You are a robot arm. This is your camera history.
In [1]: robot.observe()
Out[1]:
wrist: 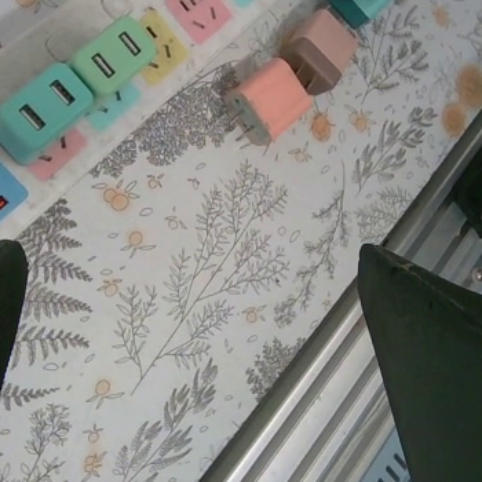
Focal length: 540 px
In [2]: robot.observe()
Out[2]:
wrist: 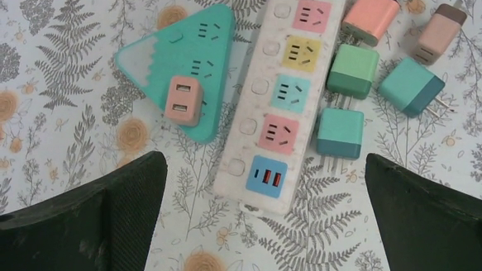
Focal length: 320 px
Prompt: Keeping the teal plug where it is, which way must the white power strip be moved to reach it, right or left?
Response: right

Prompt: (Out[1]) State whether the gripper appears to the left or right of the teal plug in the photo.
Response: right

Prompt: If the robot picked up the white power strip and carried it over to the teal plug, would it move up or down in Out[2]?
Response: up

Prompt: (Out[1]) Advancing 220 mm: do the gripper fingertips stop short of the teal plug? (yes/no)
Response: No.

